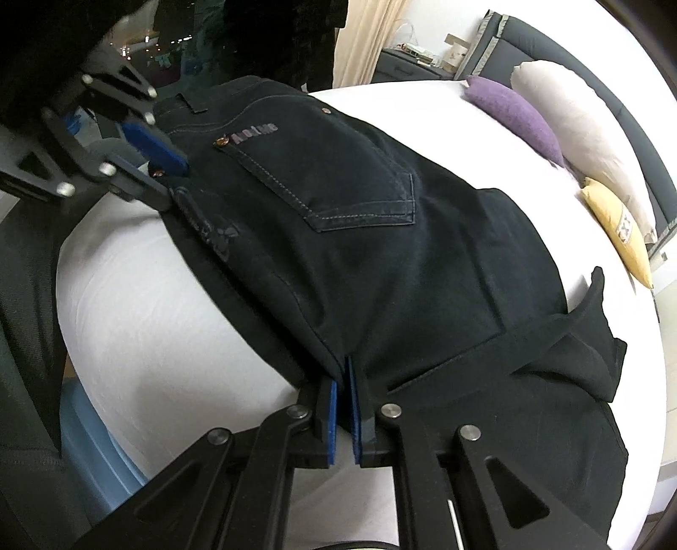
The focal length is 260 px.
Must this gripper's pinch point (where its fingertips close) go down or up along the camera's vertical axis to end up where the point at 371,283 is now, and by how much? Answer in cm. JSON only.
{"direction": "up", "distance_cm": 4.1}

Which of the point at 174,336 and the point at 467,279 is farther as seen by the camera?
the point at 467,279

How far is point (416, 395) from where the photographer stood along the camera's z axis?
0.411 feet

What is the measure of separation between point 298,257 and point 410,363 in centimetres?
8.4

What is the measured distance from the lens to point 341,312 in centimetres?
13.6

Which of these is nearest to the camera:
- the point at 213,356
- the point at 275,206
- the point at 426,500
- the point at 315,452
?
the point at 426,500

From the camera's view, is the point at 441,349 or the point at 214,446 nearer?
the point at 214,446

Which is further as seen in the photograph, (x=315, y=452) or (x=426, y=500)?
(x=315, y=452)

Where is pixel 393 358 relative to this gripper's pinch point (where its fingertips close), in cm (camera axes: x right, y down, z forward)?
(2.8, -0.1, 0.3)

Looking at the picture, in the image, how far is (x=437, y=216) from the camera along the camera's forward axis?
0.607ft

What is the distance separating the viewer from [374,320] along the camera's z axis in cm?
13.8

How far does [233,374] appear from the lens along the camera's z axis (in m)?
0.122

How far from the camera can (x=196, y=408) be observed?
0.112 meters

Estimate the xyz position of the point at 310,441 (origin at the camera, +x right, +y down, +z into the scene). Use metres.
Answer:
(-0.009, 0.047, 0.071)

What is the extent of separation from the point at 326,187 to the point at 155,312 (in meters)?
0.137

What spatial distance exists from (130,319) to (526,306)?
0.917 ft

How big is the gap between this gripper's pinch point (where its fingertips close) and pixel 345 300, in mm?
33

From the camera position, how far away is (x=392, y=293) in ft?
0.482

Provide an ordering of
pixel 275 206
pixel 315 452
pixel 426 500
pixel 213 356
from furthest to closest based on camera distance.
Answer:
pixel 275 206 → pixel 213 356 → pixel 315 452 → pixel 426 500

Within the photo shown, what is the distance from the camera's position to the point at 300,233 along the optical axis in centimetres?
15.0

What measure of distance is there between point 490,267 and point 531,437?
132mm

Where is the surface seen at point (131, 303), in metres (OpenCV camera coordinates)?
(-0.130, 0.008, 0.126)

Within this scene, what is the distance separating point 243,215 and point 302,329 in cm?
8.1

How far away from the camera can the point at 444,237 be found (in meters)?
0.178

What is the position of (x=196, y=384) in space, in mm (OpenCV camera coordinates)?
(-74, 49, 117)

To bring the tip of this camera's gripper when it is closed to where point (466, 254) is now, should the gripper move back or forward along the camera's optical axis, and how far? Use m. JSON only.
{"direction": "forward", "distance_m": 0.045}

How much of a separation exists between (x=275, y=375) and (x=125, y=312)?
4.18 inches
